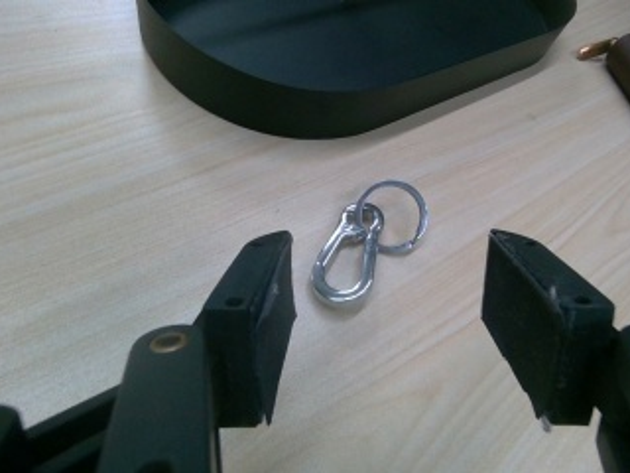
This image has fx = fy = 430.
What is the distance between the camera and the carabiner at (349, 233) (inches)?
Around 6.9 in.
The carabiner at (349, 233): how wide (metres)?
0.020 m wide.
